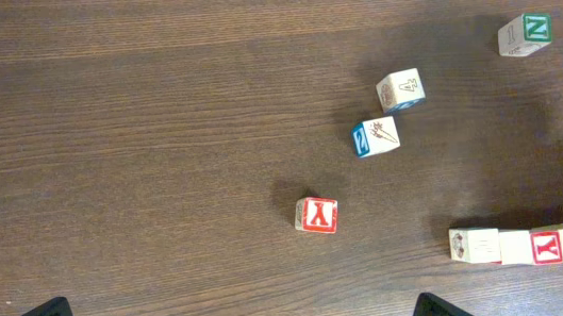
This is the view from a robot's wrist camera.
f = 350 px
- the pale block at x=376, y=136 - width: 3.8 cm
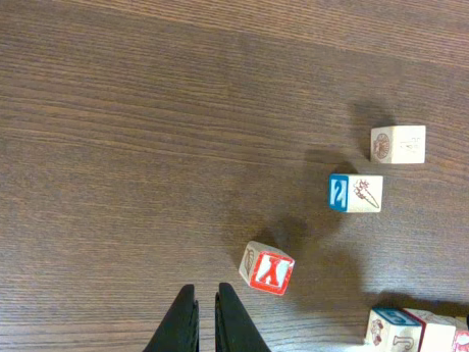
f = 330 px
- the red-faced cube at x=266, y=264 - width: 4.0 cm
